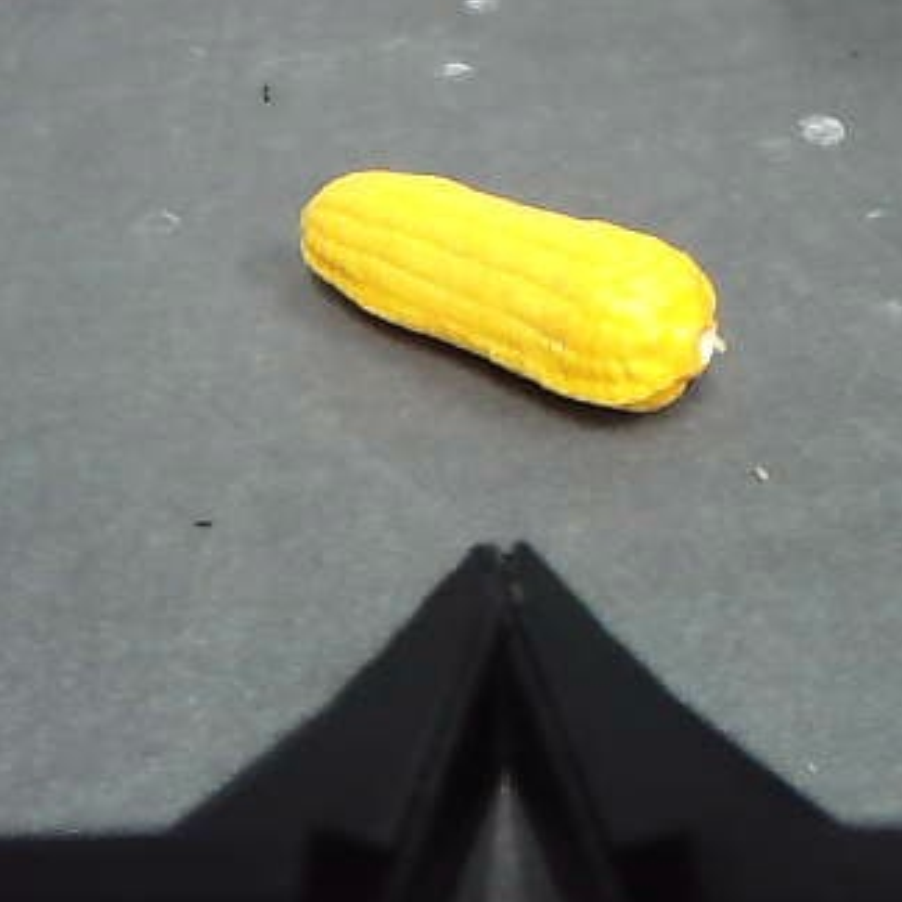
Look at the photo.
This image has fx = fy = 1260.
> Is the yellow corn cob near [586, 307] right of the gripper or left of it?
Right.
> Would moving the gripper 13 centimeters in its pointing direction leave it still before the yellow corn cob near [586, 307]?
Yes.
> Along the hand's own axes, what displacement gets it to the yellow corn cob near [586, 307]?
Right 2.0 centimeters / down 2.9 centimeters / forward 17.9 centimeters.
